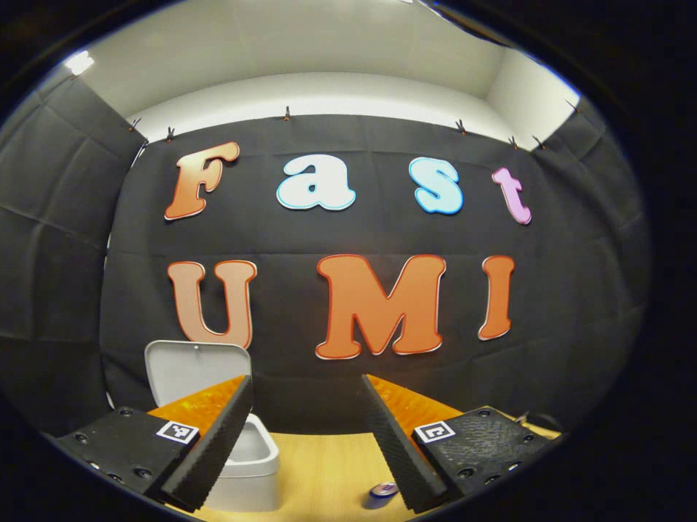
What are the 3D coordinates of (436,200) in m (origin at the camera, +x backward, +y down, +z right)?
(-0.698, -0.220, 0.294)

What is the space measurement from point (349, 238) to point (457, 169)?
531 millimetres

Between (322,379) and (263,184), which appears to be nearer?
(322,379)

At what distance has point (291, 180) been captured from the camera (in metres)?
0.663

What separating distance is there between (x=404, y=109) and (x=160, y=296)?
1.299 m

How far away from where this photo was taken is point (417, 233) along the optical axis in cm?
66.5

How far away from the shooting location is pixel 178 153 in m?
0.655

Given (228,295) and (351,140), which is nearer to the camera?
(228,295)

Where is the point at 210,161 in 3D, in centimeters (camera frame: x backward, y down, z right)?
(-67.1, -43.0, -48.9)

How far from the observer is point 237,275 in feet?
1.881

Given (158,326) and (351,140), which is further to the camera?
(351,140)

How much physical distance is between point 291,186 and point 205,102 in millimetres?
827

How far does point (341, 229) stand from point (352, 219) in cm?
4.9

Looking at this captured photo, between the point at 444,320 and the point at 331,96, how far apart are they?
1.090 metres

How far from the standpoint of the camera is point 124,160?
1.730ft

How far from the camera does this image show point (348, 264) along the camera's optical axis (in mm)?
611

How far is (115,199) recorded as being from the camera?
0.514 meters

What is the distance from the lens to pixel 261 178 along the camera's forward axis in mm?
660

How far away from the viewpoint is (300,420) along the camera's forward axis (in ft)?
1.765

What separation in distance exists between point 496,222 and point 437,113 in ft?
2.234

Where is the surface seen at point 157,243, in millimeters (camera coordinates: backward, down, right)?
(-570, -72, -616)
